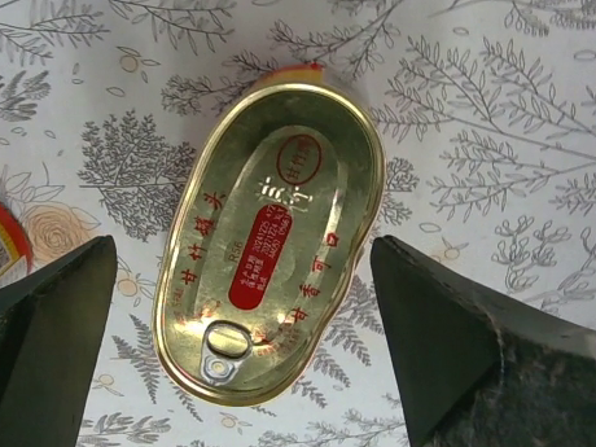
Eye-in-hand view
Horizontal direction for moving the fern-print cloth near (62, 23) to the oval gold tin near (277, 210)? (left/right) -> right
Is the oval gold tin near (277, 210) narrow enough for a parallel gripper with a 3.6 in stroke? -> Yes
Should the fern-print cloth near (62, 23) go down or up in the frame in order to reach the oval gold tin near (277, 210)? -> down
